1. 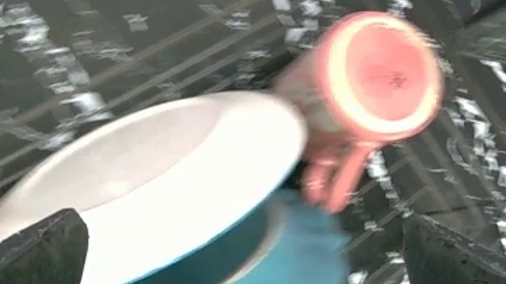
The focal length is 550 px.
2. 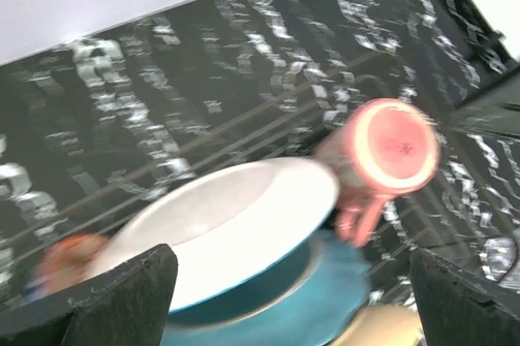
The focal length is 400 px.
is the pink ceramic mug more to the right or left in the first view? right
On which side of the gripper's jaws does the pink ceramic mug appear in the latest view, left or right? right
